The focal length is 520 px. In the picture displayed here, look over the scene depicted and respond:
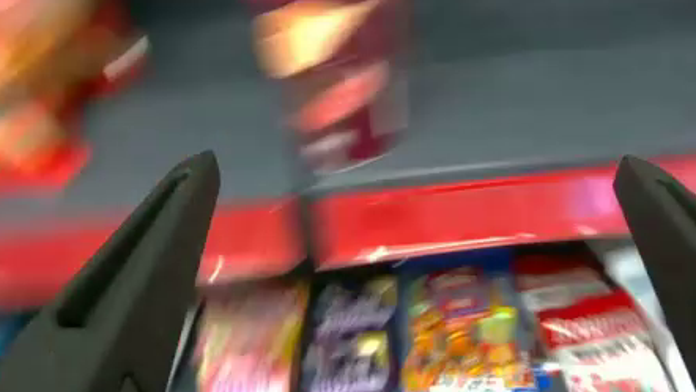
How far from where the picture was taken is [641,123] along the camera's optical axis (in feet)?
1.018

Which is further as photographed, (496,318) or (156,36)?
(496,318)

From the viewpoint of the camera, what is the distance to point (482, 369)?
0.606 meters

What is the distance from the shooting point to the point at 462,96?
0.362 m

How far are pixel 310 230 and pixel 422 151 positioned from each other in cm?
8.3

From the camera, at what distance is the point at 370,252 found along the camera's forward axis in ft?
0.990

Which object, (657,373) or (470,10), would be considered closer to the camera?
(470,10)

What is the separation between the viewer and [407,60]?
41.5 cm

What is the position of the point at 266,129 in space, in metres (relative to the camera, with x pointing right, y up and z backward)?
(-0.056, 0.046, -0.364)

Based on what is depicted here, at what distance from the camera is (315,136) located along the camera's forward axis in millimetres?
302

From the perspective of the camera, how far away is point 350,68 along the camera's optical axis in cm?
27.4

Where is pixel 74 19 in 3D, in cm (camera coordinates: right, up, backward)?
(-21.5, 13.9, -41.8)

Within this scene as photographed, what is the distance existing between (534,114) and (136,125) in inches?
11.42

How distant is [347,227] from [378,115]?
0.068 meters

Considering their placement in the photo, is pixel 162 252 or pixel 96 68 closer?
pixel 162 252

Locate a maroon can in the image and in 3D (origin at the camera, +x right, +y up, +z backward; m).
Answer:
[328,36], at (-0.010, 0.080, -0.262)

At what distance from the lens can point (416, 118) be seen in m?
0.347

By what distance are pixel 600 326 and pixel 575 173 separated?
0.407 m
